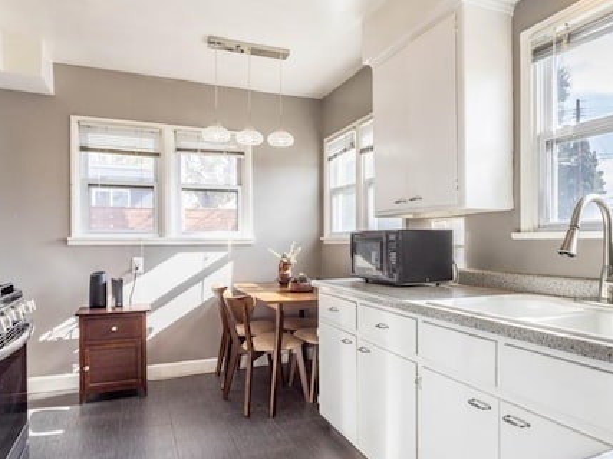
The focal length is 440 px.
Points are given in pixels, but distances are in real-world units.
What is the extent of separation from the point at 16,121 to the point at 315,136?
8.15 feet

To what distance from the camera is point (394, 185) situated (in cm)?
271

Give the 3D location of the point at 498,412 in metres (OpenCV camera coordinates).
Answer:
(0.61, 0.58, 1.33)

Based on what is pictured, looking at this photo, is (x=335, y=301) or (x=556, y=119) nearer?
(x=556, y=119)

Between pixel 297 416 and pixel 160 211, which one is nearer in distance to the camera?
pixel 297 416

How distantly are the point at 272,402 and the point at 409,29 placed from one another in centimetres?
245

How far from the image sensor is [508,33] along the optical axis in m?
2.23

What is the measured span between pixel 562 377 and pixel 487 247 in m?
1.33

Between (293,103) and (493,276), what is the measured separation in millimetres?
2874

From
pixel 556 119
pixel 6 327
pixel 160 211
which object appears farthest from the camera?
pixel 160 211

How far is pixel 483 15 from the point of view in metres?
2.17

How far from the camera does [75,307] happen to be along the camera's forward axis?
3.76 m

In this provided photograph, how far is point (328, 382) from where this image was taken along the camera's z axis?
2.62 m

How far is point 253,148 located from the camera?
4.34 metres

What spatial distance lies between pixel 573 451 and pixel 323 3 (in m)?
2.64

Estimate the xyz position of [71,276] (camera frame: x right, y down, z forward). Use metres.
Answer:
(-1.90, 0.39, 3.76)

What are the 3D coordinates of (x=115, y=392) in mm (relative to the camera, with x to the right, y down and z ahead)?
(-1458, 1260, 3500)

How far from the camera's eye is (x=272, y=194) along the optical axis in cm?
437

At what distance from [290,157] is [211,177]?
786 mm

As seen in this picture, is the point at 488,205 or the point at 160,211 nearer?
the point at 488,205

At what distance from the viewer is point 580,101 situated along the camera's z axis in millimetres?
1936

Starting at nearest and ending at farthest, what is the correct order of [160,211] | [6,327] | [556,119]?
[6,327]
[556,119]
[160,211]

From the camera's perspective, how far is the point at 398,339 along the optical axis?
190 cm
